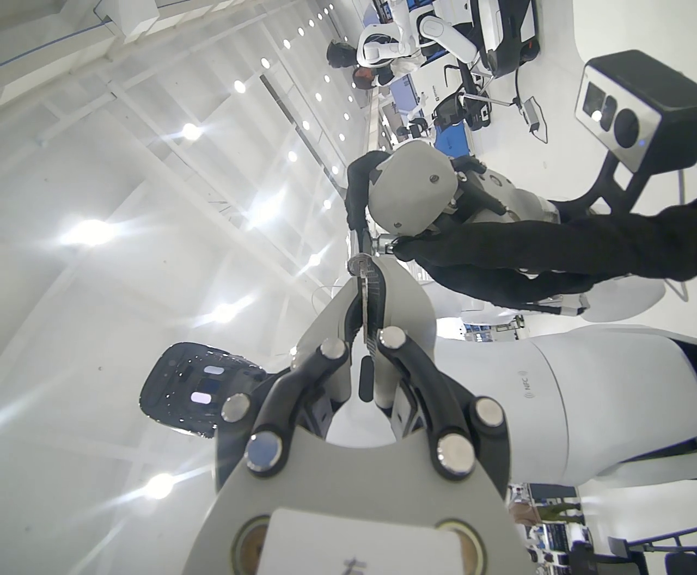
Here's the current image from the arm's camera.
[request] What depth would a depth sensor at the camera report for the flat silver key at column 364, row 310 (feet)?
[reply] 0.4
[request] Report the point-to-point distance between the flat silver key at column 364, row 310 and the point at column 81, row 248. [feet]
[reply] 14.5
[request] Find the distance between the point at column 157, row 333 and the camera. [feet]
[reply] 11.1
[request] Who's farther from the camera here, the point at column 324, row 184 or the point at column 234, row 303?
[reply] point at column 324, row 184
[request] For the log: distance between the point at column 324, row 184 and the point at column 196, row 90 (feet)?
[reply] 9.2
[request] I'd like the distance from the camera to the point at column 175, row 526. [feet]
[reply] 9.2
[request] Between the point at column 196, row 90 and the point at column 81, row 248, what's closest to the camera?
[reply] point at column 81, row 248
